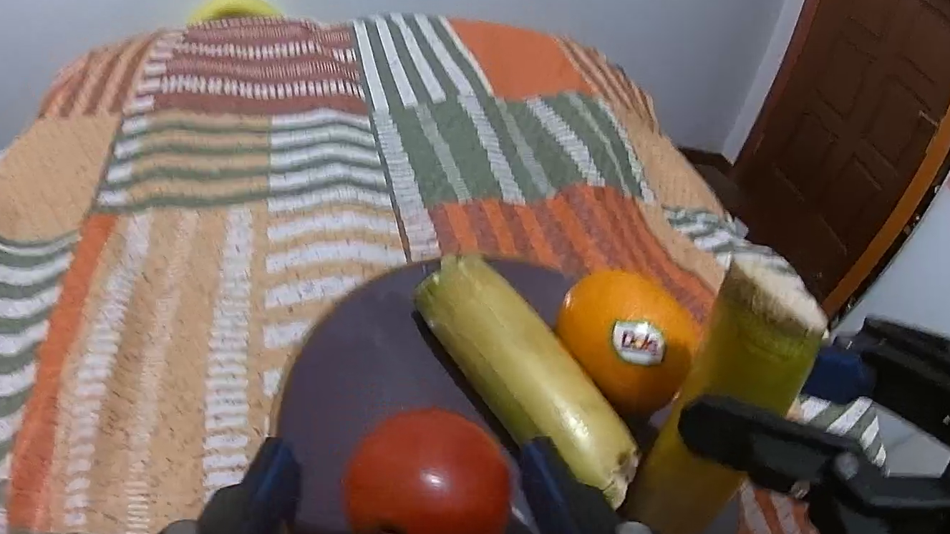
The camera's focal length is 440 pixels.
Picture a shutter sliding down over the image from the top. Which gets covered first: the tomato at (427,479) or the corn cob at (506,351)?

The corn cob.

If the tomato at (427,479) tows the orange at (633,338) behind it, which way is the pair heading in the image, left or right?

Left.

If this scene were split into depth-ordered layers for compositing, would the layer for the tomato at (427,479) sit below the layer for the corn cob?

No.

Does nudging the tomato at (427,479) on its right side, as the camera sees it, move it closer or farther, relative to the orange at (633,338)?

Farther.

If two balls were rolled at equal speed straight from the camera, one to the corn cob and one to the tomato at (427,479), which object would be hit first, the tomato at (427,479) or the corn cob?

The tomato.

